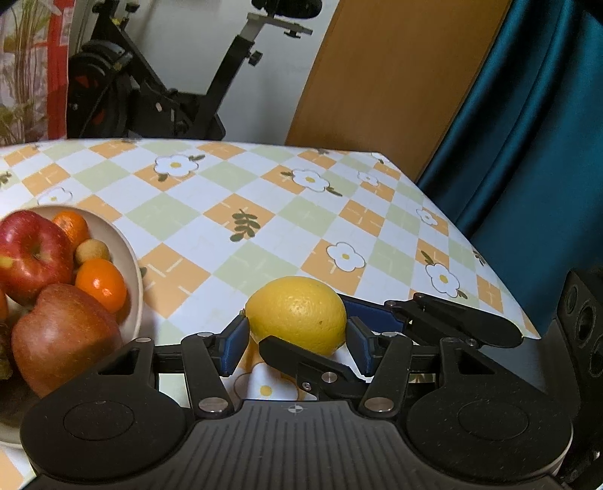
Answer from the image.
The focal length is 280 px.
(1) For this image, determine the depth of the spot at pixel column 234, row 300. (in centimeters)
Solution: 21.0 centimeters
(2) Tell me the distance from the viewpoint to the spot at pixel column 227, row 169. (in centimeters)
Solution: 33.3 centimeters
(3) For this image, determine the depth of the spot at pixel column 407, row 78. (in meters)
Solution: 0.442 meters
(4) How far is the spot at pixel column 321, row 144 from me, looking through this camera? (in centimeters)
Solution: 57.0 centimeters
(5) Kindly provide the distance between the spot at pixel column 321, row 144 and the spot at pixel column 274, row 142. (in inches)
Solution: 25.9 inches
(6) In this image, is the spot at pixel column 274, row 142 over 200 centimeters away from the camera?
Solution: no
